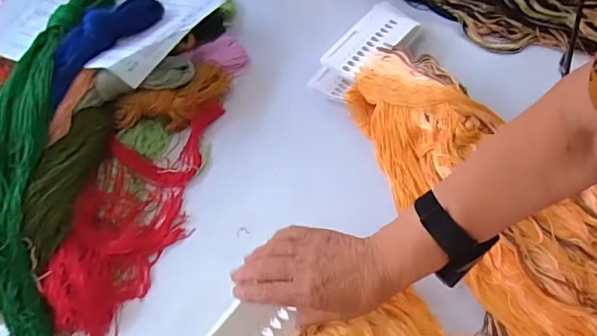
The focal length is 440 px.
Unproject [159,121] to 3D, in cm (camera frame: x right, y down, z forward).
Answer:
(-19.3, -6.7, 63.8)

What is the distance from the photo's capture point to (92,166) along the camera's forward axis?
58.6cm

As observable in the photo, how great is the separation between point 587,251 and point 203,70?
1.755ft

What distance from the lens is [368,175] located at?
23.68 inches

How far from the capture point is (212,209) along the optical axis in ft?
1.930

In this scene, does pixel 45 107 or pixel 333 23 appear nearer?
pixel 45 107

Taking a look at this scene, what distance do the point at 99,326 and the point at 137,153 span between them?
0.219 m

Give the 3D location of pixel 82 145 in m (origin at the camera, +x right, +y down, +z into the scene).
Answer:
(-0.267, -0.029, 0.577)

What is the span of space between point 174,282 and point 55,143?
0.230 m

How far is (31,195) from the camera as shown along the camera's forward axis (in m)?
0.539

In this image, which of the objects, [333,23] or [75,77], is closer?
[75,77]

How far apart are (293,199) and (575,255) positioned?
0.345m

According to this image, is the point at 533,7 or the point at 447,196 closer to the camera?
the point at 447,196

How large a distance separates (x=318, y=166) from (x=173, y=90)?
0.731ft

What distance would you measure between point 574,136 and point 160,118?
1.701ft

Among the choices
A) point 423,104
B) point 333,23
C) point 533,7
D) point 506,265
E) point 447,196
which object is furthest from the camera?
point 333,23

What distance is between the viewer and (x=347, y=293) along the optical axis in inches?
15.09

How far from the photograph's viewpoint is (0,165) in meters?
0.548

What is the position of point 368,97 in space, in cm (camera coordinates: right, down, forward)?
(9.6, -9.5, 57.8)

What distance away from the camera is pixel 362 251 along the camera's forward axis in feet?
1.307

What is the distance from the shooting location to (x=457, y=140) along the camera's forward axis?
1.703 ft

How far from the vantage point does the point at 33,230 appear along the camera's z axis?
540 mm

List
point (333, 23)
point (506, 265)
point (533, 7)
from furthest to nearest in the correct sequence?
1. point (333, 23)
2. point (533, 7)
3. point (506, 265)
